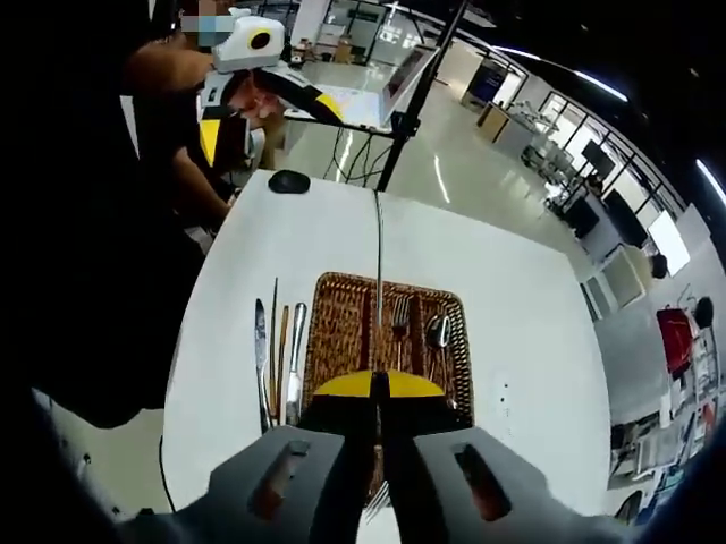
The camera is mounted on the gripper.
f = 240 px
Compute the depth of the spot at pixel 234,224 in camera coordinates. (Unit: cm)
42.0cm.
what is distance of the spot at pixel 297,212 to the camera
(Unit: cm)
48.7cm.
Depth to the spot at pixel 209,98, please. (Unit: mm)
148mm.
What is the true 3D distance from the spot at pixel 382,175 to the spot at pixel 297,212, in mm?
433mm.
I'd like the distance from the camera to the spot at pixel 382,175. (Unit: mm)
815mm.
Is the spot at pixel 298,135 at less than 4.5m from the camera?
Yes.
